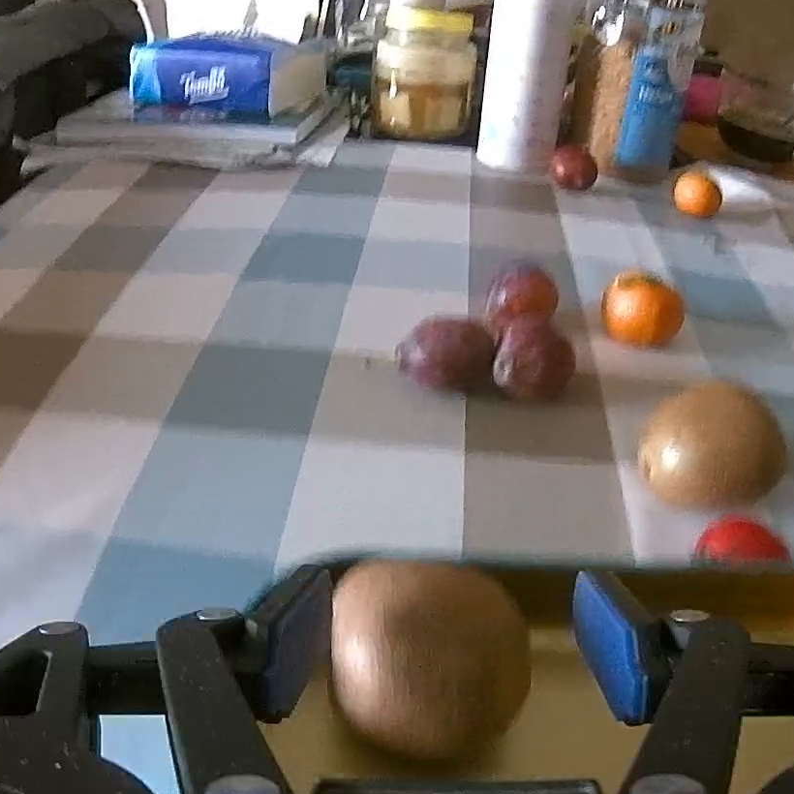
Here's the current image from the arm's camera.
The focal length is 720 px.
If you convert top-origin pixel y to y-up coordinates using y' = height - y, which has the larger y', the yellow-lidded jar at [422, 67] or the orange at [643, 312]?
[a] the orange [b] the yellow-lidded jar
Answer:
b
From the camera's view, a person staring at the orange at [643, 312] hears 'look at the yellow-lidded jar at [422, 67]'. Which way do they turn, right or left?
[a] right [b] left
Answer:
b
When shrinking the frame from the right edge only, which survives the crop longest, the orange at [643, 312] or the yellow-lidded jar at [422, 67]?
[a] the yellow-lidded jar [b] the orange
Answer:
a
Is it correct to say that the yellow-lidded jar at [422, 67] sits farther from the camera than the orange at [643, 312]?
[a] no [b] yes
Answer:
b
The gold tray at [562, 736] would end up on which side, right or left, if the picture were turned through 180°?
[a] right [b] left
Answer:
b
